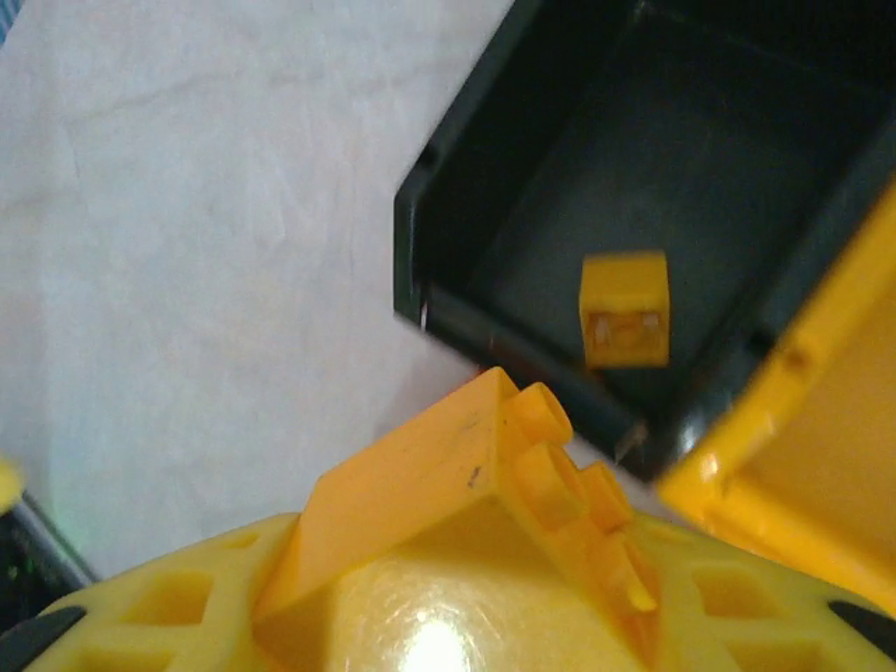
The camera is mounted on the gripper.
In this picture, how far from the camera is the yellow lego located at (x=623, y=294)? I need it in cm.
Approximately 20.2 centimetres.

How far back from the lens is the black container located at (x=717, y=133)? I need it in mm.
The camera is 222 millimetres from the black container located at (x=717, y=133).

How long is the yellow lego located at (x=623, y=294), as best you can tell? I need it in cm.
4.4 centimetres.

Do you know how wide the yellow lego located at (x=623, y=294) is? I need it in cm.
3.1 centimetres, roughly.

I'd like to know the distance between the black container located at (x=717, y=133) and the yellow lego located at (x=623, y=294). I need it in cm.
They're about 8.3 centimetres apart.

